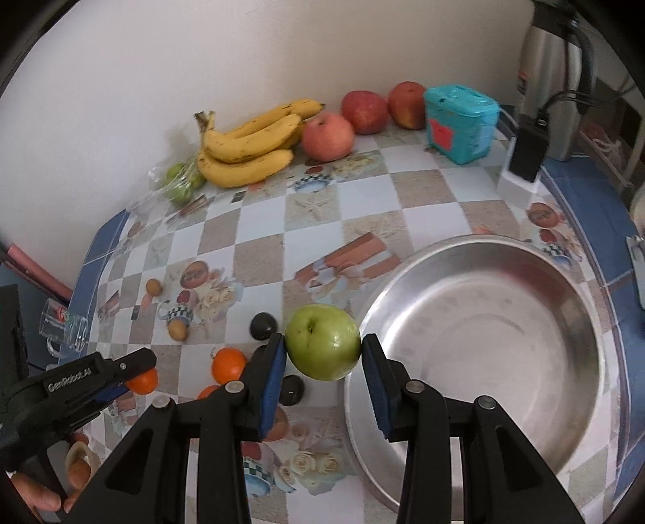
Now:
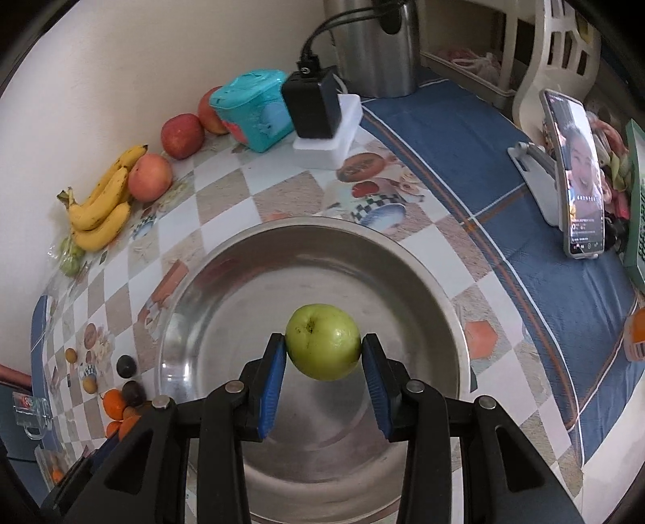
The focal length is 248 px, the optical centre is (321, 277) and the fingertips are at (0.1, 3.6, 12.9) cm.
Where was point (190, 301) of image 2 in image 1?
[405, 282]
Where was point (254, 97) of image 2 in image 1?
[479, 115]
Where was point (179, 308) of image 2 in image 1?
[395, 285]
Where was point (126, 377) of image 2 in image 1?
[259, 339]
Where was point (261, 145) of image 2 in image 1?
[463, 158]
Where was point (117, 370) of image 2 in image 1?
[250, 327]
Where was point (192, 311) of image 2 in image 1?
[401, 292]
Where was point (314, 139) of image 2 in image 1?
[519, 177]
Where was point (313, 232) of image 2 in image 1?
[532, 261]
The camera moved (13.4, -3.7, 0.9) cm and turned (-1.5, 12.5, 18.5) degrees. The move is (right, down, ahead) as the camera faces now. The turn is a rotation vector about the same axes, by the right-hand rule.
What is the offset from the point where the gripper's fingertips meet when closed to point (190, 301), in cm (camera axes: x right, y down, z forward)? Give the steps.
Same point in image 1: (405, 282)
Lens distortion: too large to triangulate
Depth ≈ 18.7 cm
Right of the camera ≈ -11.0 cm
Down from the camera ≈ 2.1 cm
From the fingertips = (right, down, depth) − fingertips = (-11.0, 2.1, 18.7) − (0.1, 3.6, 12.9) = (-11.1, -1.5, 5.8) cm
Between the fingers? no
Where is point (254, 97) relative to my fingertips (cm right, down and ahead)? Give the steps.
Same point in image 1: (479, 115)
Lens distortion: too large to triangulate
Depth ≈ 19.9 cm
Right of the camera ≈ -6.9 cm
Down from the camera ≈ -18.5 cm
From the fingertips = (right, down, depth) − fingertips = (-6.9, -18.5, 19.9) − (0.1, 3.6, 12.9) = (-7.0, -22.1, 7.0) cm
Between the fingers? no
